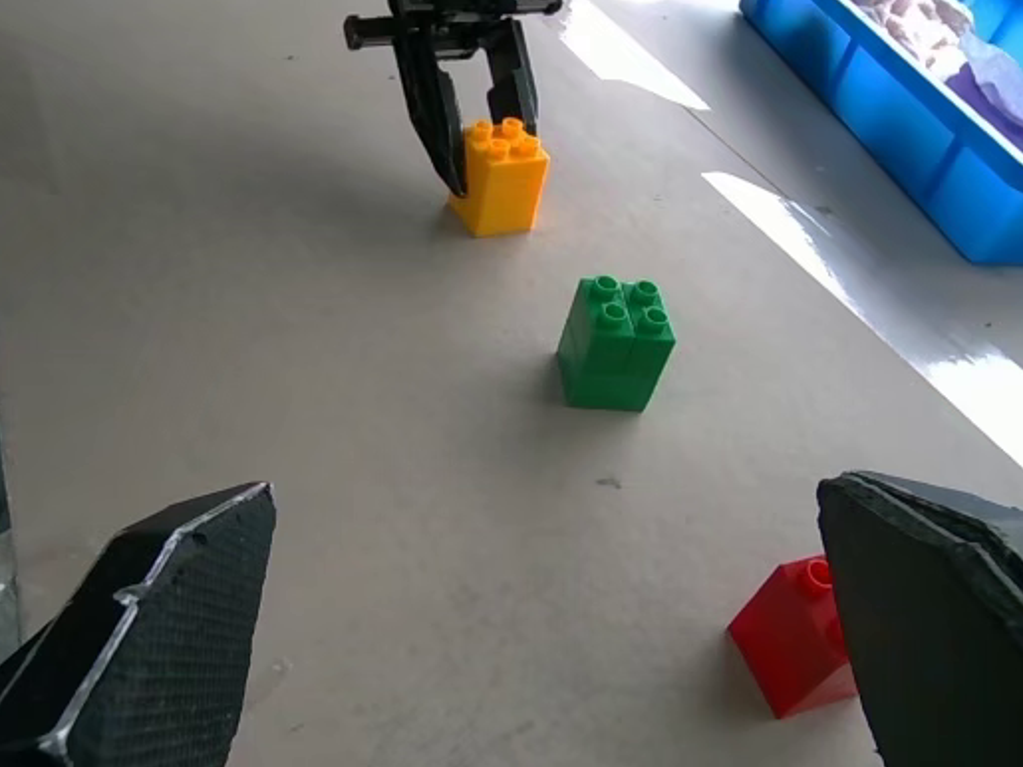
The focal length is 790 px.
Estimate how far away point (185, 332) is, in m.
0.28
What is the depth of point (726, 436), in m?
0.30
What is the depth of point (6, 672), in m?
0.06
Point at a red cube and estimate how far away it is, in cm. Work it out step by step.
Location: (793, 636)
Edge pixels: (771, 572), (805, 711)
Span in pixels = sqrt((805 - 771)**2 + (711 - 572)**2) = 143 px
Actual span ~ 3.9 cm
Distance = focal length * actual span / span in pixels = 790 * 3.9 / 143 = 21.5 cm
